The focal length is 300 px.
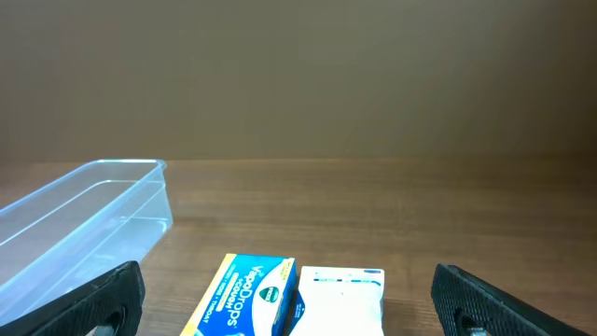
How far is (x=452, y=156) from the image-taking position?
59.7cm

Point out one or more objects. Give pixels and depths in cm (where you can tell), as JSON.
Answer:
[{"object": "blue-and-yellow cardboard box", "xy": [243, 299], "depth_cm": 28.1}, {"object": "long clear plastic tray", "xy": [75, 219]}]

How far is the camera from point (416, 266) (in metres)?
0.345

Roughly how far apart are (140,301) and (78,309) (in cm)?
3.0

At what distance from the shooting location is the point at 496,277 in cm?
32.2

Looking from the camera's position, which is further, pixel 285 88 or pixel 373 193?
pixel 285 88

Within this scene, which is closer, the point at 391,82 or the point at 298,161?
the point at 391,82

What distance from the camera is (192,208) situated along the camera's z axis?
49.4 centimetres

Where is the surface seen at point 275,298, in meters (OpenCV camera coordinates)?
(-0.019, 0.121, 0.279)

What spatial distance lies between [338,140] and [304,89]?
123 millimetres

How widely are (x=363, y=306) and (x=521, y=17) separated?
0.524 m

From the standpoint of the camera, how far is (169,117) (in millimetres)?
645

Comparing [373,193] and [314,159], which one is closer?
[373,193]

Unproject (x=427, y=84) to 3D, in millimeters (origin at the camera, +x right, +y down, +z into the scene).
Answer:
(239, -149, 547)

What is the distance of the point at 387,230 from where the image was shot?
0.408 m

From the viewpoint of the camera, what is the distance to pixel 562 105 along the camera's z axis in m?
0.533

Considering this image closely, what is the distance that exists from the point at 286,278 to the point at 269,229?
133 mm

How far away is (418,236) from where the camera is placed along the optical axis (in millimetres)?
391
